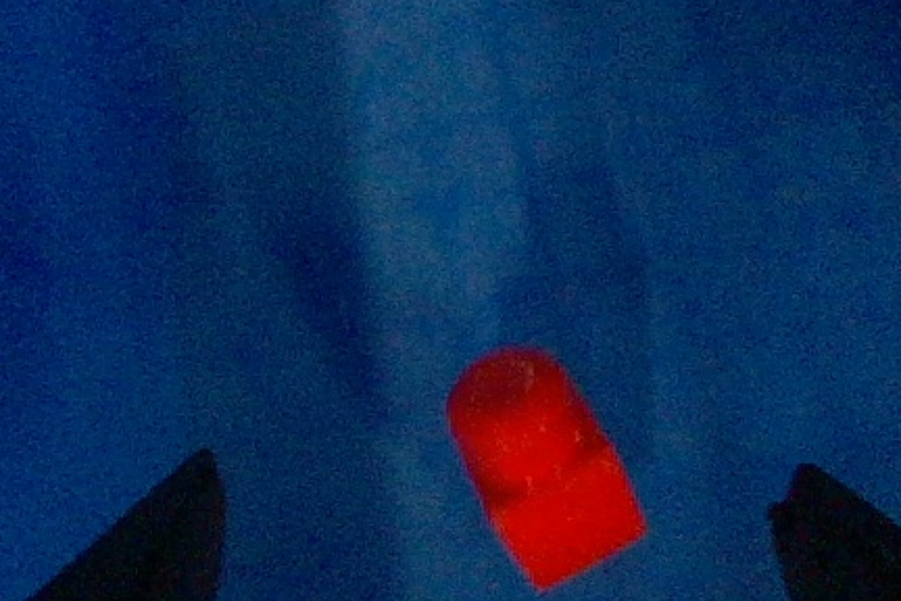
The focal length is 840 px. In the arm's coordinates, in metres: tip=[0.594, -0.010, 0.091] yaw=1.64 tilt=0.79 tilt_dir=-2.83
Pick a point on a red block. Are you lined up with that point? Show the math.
Red block: pixel (587, 495)
Spot straight below the gripper: (550, 487)
Offset right in the picture ~ 0.006 m
Offset up in the picture ~ -0.001 m
Picture right, in the arm's axes = (cos(yaw), sin(yaw)) = (cos(1.64), sin(1.64)) = (-0.069, 0.998)
Picture up, in the arm's axes = (-sin(yaw), cos(yaw)) = (-0.998, -0.069)
Move = offset right * picture right + offset up * picture up = 0.006 * (-0.069, 0.998) + (-0.001) * (-0.998, -0.069) = (0.001, 0.006) m
New position = tip + move = (0.594, -0.010) + (0.001, 0.006) = (0.595, -0.004) m
Length of the move = sqrt(0.001**2 + 0.006**2) = 0.006 m
Lined up (within 0.02 m)? 0.006 < 0.02, so yes
